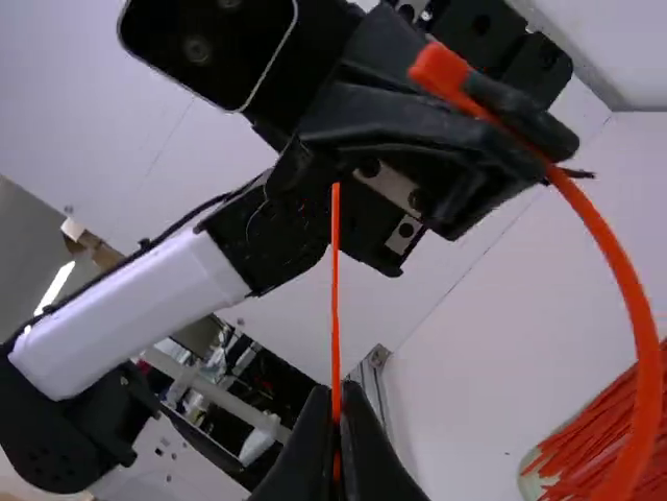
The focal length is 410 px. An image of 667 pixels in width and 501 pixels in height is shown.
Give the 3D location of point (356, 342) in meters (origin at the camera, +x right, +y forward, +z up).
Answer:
(0.047, 0.872, -0.186)

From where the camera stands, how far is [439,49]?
67 mm

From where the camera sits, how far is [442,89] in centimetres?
6.9

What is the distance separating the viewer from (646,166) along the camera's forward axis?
58.1 cm

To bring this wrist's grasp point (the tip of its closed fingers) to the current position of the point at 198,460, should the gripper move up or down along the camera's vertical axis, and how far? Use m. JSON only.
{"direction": "down", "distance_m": 0.151}

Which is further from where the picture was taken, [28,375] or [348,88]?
[28,375]

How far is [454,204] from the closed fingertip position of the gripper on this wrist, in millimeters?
67

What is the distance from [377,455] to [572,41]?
0.817m

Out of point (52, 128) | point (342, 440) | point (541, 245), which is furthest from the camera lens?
point (52, 128)

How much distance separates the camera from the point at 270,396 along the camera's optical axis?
1.945 meters

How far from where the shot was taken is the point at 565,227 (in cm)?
64.9

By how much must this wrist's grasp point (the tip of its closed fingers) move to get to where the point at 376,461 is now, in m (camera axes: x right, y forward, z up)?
(0.005, -0.035, 0.004)

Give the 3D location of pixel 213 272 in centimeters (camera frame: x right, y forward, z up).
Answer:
(-7.2, 24.3, -1.0)

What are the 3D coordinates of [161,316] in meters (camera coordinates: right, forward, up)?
(-0.113, 0.265, -0.040)

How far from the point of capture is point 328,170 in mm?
138

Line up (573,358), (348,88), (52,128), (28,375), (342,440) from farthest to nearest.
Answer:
1. (52,128)
2. (573,358)
3. (28,375)
4. (348,88)
5. (342,440)

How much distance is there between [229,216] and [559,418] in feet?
1.437

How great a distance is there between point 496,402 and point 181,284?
0.467 m

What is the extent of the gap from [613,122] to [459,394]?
0.544 metres

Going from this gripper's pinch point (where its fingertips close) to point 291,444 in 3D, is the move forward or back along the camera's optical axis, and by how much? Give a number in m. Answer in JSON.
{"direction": "back", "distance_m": 0.029}

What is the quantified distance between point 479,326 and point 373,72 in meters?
0.638

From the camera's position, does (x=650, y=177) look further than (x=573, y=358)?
Yes

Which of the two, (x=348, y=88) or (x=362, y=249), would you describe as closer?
(x=348, y=88)

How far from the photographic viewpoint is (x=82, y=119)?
2.339 feet

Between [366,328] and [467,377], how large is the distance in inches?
10.78

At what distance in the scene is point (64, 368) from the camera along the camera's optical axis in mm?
281

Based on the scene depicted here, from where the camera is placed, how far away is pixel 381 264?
0.542ft
